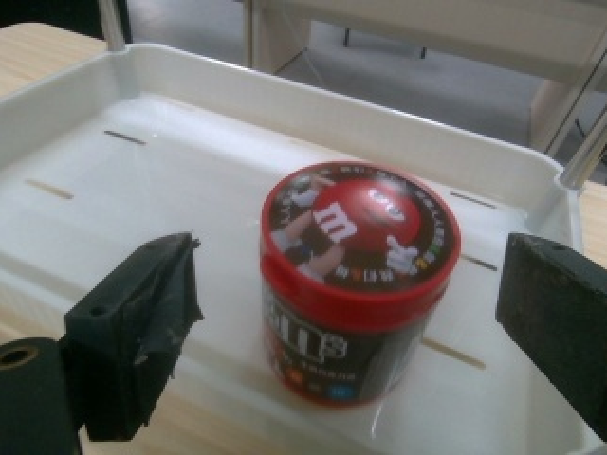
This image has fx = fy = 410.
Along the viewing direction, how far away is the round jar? 11.3 centimeters
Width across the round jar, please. 5.6 centimeters
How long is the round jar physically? 9.0 centimeters
